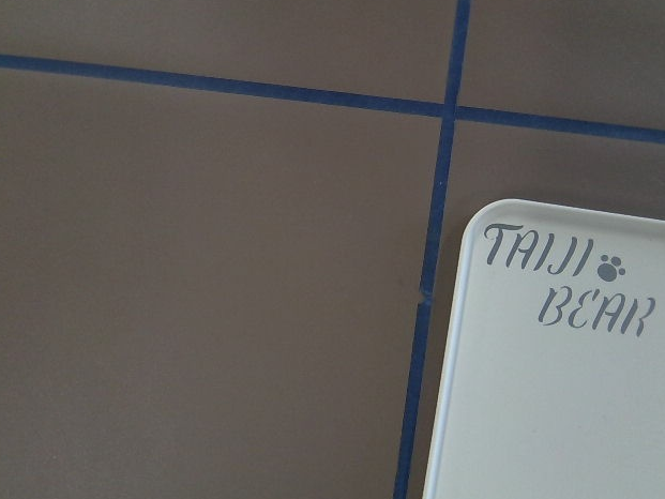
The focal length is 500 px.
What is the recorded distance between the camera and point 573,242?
1.178 feet

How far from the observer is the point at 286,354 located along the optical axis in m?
0.371

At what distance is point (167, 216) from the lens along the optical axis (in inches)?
14.65

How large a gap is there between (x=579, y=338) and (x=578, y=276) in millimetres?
45

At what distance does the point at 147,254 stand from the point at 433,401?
0.239 meters

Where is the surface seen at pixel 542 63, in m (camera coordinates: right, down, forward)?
(0.151, -0.134, 0.358)

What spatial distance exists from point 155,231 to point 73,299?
82 mm

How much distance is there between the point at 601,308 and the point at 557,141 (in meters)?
0.125

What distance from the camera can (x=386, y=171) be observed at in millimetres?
365

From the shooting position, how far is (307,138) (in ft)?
1.202

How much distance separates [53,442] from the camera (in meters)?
0.379

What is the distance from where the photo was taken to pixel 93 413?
377 mm

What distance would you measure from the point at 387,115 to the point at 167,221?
180 mm

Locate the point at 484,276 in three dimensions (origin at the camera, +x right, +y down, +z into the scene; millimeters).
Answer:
(111, 20, 362)

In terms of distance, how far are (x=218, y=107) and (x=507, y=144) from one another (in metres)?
0.212

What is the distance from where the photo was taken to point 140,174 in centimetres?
37.2

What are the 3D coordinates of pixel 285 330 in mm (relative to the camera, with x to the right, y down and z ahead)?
(-35, 60, 371)

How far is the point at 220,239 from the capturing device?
371 mm
